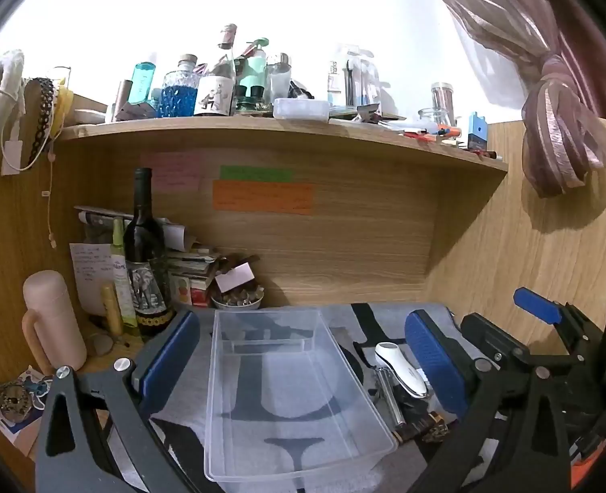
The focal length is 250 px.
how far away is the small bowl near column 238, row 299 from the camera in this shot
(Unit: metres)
Relative to the camera, the small bowl near column 238, row 299 sits at a depth of 0.445 metres.
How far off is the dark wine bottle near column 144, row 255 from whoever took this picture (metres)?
Looking through the camera, the dark wine bottle near column 144, row 255 is about 0.307 metres away.
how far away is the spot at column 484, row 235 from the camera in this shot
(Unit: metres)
The spot at column 484, row 235 is at a depth of 0.392 metres.
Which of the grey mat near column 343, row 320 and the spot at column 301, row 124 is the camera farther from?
As for the grey mat near column 343, row 320 and the spot at column 301, row 124, the farther away is the grey mat near column 343, row 320.
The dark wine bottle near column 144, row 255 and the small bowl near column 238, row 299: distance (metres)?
The dark wine bottle near column 144, row 255 and the small bowl near column 238, row 299 are 0.197 metres apart.
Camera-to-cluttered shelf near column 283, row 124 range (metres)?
The photo places the cluttered shelf near column 283, row 124 at a depth of 0.263 metres.
